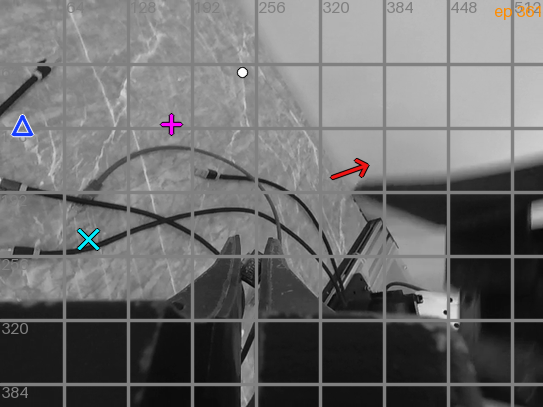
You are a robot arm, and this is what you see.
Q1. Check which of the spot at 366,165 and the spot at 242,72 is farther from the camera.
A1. the spot at 366,165

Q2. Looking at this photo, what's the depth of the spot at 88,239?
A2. 0.366 m

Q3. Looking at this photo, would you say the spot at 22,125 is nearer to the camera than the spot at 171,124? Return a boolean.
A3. true

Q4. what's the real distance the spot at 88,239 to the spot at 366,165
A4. 0.595 m

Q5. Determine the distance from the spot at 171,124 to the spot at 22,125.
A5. 0.183 m

